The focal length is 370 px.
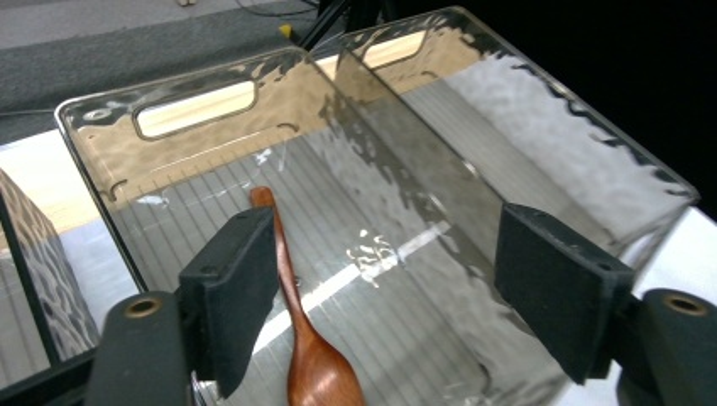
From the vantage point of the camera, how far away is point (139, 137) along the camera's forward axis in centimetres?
23.5

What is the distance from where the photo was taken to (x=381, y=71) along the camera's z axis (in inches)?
13.70

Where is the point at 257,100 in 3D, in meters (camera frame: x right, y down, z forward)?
(-0.075, -0.076, 0.272)

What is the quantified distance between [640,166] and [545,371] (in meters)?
0.203

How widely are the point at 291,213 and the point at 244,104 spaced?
0.287ft

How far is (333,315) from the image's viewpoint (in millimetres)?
238

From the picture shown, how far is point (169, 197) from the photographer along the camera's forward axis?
0.842 feet

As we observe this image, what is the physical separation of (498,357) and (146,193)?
257 mm

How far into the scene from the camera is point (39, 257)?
0.171 meters

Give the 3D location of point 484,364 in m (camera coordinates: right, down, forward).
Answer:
(0.083, 0.106, 0.240)

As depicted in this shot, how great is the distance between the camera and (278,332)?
22.4cm

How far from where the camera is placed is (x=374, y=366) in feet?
0.745

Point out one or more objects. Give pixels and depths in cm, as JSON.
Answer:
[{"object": "spoon", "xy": [295, 322], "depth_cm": 22.3}]

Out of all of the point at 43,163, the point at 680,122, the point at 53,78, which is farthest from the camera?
the point at 53,78

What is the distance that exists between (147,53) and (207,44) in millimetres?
193

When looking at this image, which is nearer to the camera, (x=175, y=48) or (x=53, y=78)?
(x=53, y=78)

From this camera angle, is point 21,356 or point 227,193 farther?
point 227,193

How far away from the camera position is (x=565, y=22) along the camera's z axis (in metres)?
0.597
